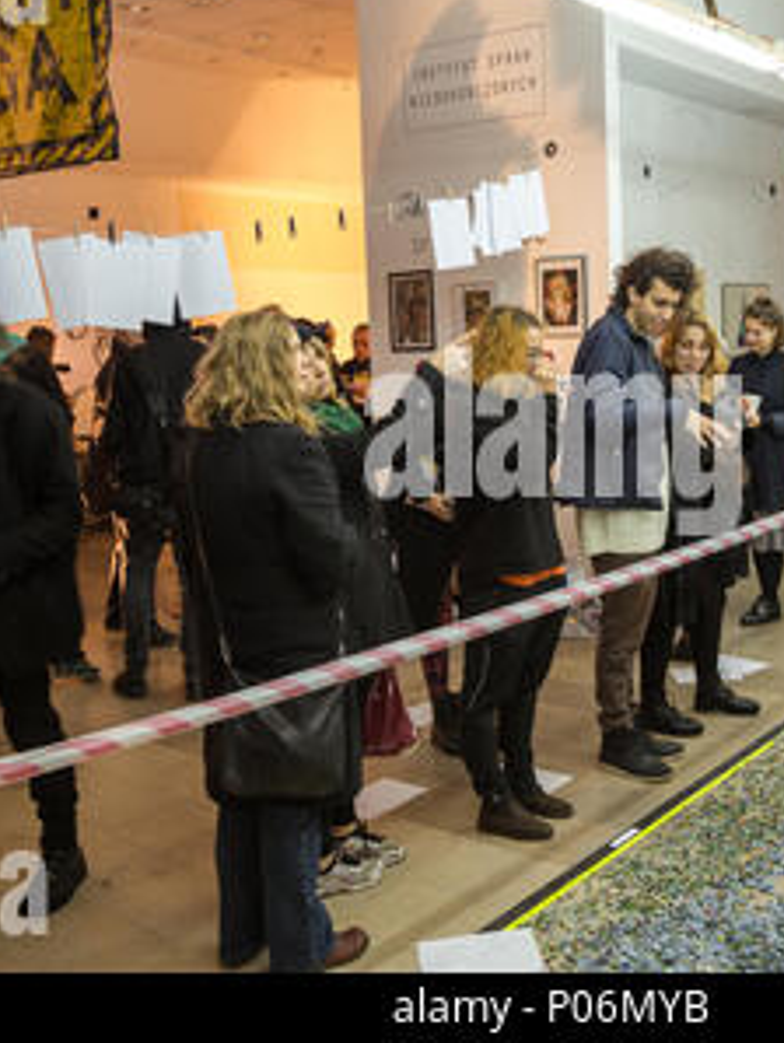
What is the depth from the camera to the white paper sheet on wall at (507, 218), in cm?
576.8
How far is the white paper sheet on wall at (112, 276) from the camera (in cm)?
421.5
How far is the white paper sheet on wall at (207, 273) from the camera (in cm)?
448.4
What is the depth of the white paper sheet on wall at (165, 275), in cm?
440.6
